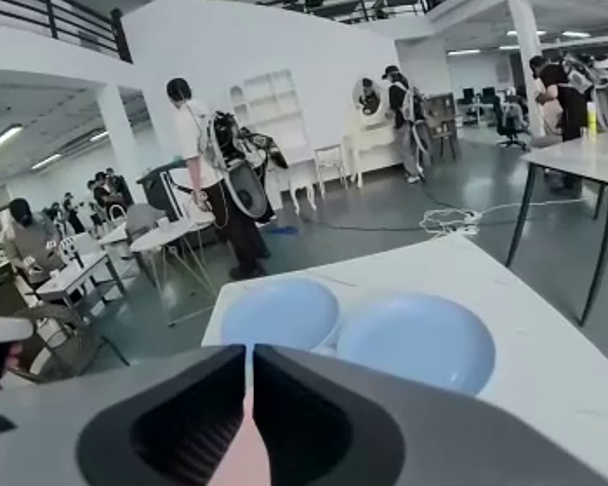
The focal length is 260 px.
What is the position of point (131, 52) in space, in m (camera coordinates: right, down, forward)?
(-2.670, -3.070, 3.002)

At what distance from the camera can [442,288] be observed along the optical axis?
1.838ft

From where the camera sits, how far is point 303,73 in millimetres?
3433

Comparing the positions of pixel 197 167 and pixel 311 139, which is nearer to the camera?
pixel 197 167

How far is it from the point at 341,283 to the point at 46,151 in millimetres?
6791

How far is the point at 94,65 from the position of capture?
7.234 ft

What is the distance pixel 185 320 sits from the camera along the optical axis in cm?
186.5

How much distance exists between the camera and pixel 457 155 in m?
4.106

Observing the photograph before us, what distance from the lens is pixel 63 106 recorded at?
282.3 cm

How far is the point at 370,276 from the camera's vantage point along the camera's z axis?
2.159 feet

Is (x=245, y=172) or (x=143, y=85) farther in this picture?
(x=143, y=85)

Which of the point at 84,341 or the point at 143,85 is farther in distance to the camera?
the point at 143,85

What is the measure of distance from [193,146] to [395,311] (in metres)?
1.699

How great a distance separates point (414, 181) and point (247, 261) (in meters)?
2.557

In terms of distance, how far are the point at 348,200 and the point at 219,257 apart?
1.778m

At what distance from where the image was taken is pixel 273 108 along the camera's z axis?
356.3cm

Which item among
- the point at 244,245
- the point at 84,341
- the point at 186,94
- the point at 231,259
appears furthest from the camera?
the point at 231,259

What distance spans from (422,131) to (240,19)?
124.21 inches

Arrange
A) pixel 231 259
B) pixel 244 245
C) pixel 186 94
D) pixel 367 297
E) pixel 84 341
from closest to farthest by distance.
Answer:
pixel 367 297 < pixel 84 341 < pixel 186 94 < pixel 244 245 < pixel 231 259

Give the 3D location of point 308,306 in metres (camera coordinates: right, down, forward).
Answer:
(0.012, 0.147, 0.607)

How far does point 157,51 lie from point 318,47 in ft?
8.254

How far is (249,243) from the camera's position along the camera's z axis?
2.133 meters

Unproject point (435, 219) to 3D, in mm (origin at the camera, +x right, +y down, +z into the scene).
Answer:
(1256, -209, 2445)
